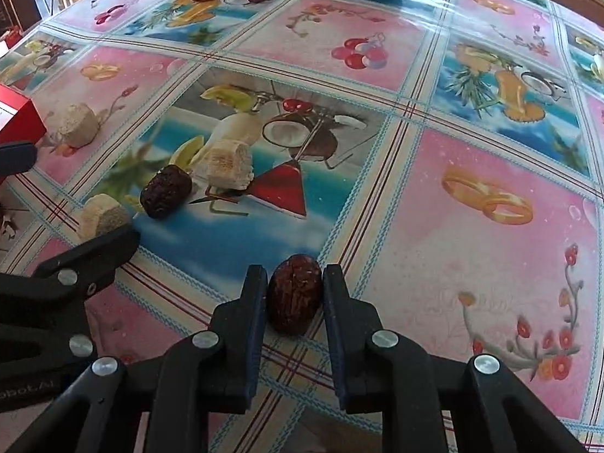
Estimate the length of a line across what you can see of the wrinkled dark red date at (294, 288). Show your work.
Actual size ≈ 3.1 cm
Opposite edges: (288, 336), (300, 253)
Apparent size = sqrt((300 - 288)^2 + (336 - 253)^2) = 84 px
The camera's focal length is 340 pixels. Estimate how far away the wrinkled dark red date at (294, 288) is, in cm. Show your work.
Depth = focal length * actual size / apparent size = 340 * 3.1 / 84 = 12.5 cm
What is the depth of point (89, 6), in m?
0.317
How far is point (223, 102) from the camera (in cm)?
19.2
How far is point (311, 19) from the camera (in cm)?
25.8
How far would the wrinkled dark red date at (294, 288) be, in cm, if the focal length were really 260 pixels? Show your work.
Depth = focal length * actual size / apparent size = 260 * 3.1 / 84 = 9.6 cm
